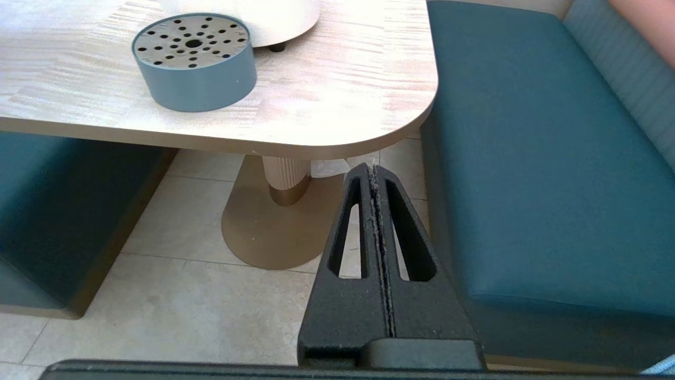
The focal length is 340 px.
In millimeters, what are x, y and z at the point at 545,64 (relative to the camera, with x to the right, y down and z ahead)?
(627, -385, 1010)

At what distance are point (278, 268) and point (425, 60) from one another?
0.78 m

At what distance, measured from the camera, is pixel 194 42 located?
364mm

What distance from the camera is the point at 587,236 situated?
622 millimetres

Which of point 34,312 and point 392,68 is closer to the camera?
point 392,68

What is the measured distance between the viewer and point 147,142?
34.5cm

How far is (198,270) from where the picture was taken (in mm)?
1007

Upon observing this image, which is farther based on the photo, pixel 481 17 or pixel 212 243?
pixel 481 17

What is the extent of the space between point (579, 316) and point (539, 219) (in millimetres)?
179

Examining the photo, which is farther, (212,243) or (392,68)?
(212,243)

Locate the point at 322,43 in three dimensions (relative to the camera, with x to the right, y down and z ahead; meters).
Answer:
(-0.021, -0.202, 0.459)

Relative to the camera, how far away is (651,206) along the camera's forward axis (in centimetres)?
67.6

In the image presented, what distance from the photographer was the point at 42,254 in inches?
28.91

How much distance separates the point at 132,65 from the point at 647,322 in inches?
34.57

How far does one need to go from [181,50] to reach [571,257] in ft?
2.23

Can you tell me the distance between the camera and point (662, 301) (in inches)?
21.69

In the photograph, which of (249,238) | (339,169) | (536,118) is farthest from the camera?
(339,169)

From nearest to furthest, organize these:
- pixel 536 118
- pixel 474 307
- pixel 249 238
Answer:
pixel 474 307 → pixel 536 118 → pixel 249 238

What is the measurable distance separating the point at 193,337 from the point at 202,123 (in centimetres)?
75.5

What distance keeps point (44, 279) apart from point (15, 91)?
572mm

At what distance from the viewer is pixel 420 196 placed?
125.4cm

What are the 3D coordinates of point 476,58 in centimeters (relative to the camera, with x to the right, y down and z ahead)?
(42.1, -40.3, 102.1)

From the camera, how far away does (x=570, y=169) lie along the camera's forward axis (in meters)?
0.73
